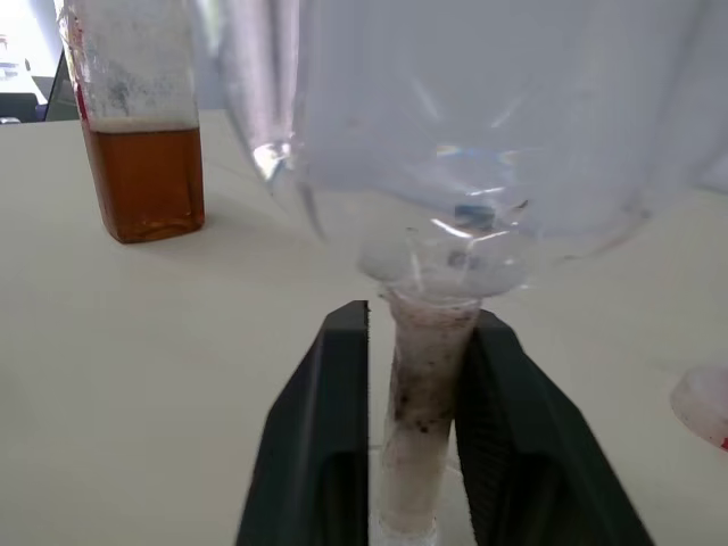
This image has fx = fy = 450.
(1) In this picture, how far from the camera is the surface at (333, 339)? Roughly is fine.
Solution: about 75 millimeters
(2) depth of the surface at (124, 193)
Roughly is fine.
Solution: about 251 millimeters
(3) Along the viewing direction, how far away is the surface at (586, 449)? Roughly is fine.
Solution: about 63 millimeters
